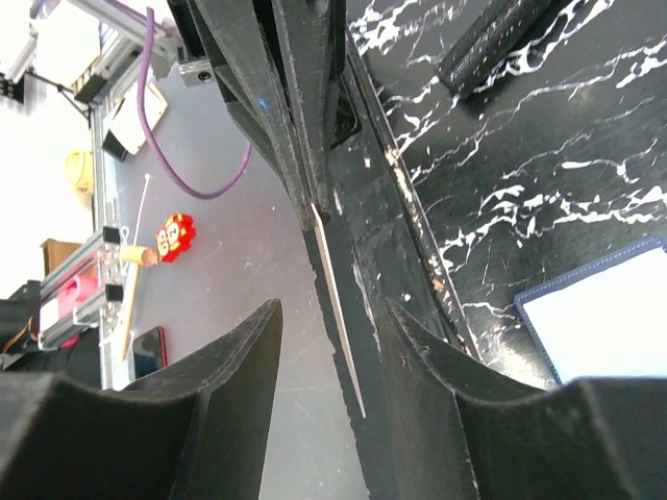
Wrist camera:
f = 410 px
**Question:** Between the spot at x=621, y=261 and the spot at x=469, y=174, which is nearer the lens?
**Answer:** The spot at x=621, y=261.

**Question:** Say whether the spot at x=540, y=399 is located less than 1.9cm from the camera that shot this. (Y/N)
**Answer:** N.

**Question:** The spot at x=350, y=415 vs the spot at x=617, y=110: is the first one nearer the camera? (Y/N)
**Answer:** N.

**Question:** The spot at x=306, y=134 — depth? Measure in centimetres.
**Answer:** Around 14.8cm.

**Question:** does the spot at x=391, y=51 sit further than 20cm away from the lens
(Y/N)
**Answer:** Y.

